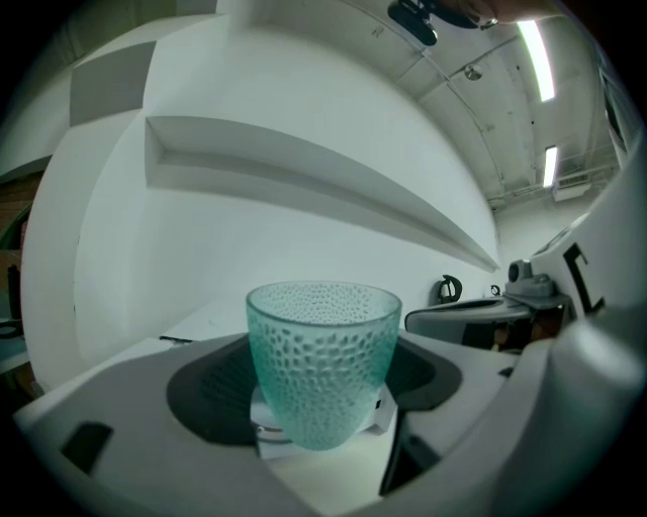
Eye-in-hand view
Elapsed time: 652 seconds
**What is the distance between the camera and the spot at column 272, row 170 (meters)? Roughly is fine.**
0.46 m

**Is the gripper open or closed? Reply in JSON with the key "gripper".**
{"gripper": "open"}

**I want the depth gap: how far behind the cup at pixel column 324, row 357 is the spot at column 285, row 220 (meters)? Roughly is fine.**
0.43 m

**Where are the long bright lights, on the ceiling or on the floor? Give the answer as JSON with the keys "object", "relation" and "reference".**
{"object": "long bright lights", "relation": "on", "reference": "ceiling"}

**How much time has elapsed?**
652 seconds have elapsed.

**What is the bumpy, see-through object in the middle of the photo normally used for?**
It is normally used for holding drinks.

